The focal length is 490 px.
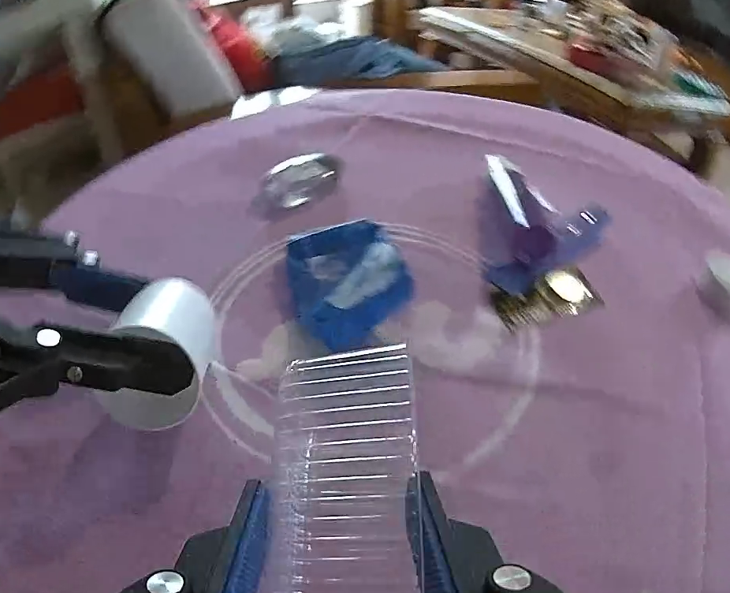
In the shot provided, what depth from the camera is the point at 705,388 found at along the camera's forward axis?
0.193m

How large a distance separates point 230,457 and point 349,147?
0.816 feet

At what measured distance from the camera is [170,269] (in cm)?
25.3

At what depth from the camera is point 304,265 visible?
248mm

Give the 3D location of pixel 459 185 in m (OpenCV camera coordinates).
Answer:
(0.062, -0.074, 0.311)

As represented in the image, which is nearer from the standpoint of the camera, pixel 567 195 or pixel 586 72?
pixel 567 195

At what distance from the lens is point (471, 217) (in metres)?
0.286

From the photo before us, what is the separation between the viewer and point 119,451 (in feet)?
0.561

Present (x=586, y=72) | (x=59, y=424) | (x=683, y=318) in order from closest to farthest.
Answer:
1. (x=59, y=424)
2. (x=683, y=318)
3. (x=586, y=72)

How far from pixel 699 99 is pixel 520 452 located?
6.731ft

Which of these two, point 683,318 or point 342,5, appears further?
point 342,5

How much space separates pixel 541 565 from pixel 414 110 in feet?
1.162

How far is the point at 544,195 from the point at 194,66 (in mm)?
729

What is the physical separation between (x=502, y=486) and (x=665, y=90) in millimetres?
1966

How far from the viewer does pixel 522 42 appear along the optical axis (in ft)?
5.907

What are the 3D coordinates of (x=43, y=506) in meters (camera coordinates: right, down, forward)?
(-0.129, 0.079, 0.150)

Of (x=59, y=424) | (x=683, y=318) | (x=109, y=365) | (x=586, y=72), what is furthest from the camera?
(x=586, y=72)

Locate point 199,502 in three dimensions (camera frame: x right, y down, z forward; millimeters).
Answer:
(-59, 73, 156)

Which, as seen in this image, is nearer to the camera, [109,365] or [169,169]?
[109,365]

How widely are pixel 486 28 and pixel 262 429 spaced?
2.335 metres

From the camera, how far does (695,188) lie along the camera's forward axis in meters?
0.325

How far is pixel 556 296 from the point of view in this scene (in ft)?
0.776

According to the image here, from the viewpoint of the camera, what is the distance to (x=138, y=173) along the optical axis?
1.109 ft
